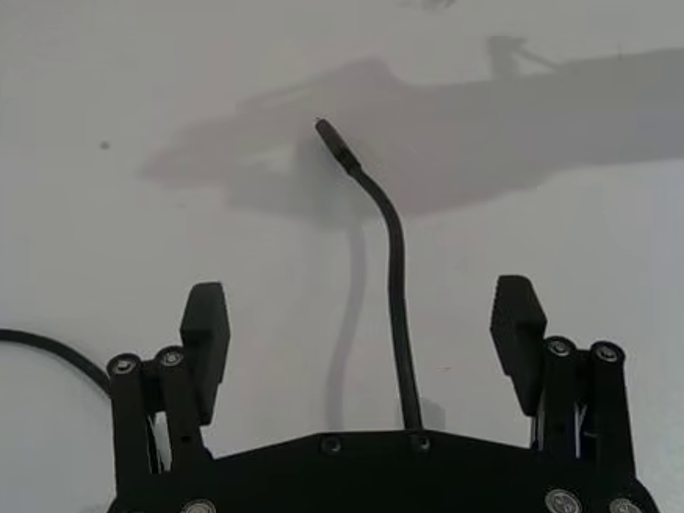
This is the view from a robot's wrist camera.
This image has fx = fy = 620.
<question>Can you tell how far the spot at pixel (54,416) is from the camera?</question>
<answer>21.9 centimeters</answer>
<question>From the camera's point of view, which is nearer: the spot at pixel (573,168) or the spot at pixel (424,507)?</question>
<answer>The spot at pixel (424,507)</answer>
<question>What is the distance between the camera and the spot at pixel (43,85)?</question>
<answer>32.3 centimeters</answer>
